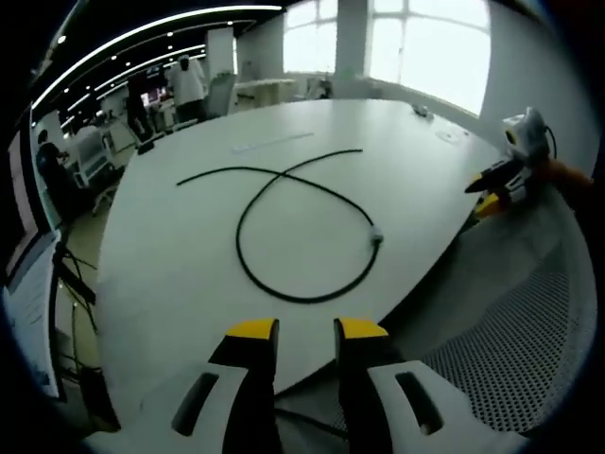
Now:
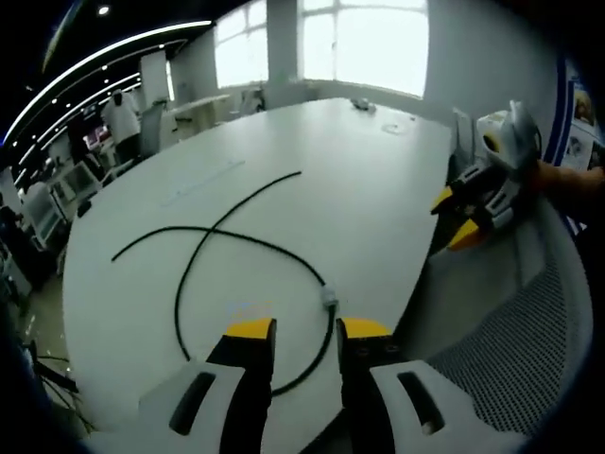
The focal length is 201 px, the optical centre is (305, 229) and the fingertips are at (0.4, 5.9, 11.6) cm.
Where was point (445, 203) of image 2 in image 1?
[476, 185]
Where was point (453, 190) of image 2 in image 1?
[482, 175]
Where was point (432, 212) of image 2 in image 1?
[466, 191]
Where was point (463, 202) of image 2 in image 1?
[490, 187]
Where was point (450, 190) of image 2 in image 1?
[480, 175]
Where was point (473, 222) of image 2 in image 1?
[495, 195]
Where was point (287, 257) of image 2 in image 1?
[345, 203]
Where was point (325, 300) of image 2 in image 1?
[372, 235]
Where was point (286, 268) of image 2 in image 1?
[343, 211]
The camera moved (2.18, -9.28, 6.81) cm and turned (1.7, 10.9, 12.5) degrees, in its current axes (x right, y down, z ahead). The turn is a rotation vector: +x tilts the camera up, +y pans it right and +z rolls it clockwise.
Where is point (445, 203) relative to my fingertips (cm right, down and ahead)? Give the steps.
Match in image 1: (476, 185)
Lens distortion: too large to triangulate
Estimated depth ≈ 23.6 cm
Right of the camera ≈ 20.2 cm
Down from the camera ≈ -3.7 cm
Offset = (right, down, depth) − fingertips = (20.2, -3.7, 23.6) − (0.4, 5.9, 11.6) = (19.8, -9.6, 12.0) cm
Would the fingertips close on that exact spot? no
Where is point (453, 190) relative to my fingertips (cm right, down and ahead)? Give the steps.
Match in image 1: (482, 175)
Lens distortion: too large to triangulate
Estimated depth ≈ 22.8 cm
Right of the camera ≈ 21.3 cm
Down from the camera ≈ -5.6 cm
Offset = (right, down, depth) − fingertips = (21.3, -5.6, 22.8) − (0.4, 5.9, 11.6) = (20.9, -11.5, 11.2) cm
Would the fingertips close on that exact spot? no
